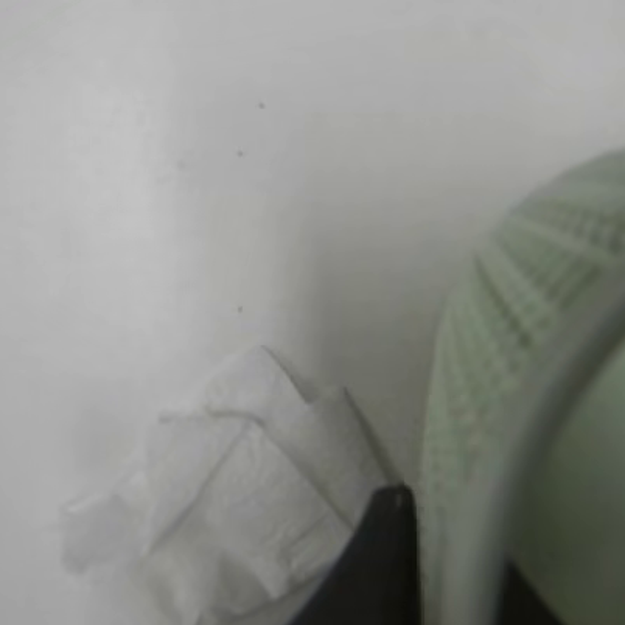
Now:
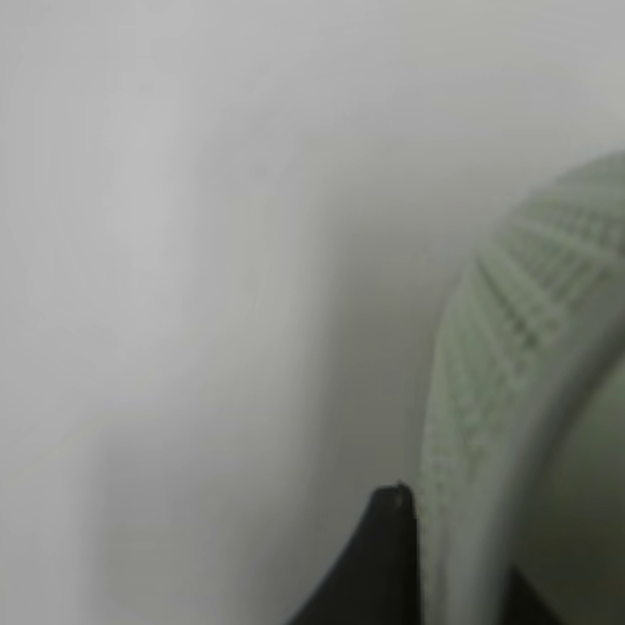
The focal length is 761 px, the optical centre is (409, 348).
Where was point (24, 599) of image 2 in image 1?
out of view
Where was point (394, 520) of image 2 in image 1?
on the gripper
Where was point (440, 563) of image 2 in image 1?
on the gripper
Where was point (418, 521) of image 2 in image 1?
on the gripper
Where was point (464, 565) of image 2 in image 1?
on the gripper
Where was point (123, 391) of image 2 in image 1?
out of view
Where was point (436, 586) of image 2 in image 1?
on the gripper
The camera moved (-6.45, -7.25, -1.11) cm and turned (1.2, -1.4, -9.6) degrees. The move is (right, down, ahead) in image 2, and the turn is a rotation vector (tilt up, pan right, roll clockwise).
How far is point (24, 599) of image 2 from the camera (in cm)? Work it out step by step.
Match in image 1: out of view, so can't triangulate
Depth by eye ≈ 17.2 cm
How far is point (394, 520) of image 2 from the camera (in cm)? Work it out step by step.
Match in image 1: it moves with the camera, so can't triangulate
Depth by eye ≈ 10.5 cm
